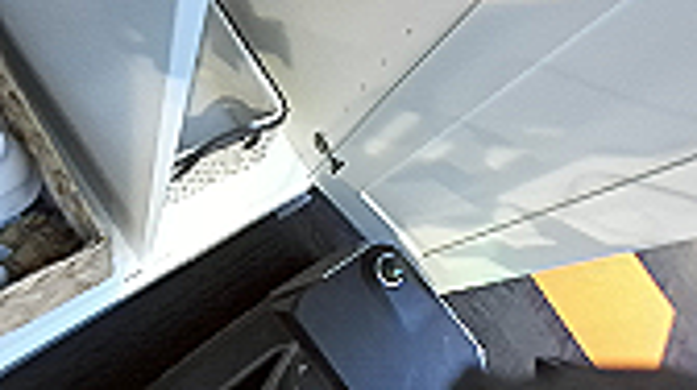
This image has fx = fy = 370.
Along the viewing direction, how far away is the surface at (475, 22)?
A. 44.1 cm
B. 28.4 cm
A
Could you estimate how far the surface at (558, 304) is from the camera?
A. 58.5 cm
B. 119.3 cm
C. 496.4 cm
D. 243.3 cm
B
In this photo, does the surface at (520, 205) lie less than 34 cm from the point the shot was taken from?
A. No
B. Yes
A
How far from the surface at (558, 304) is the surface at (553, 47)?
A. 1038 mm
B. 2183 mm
A
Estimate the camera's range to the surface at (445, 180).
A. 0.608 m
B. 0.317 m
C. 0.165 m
A
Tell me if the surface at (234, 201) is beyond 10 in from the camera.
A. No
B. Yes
B
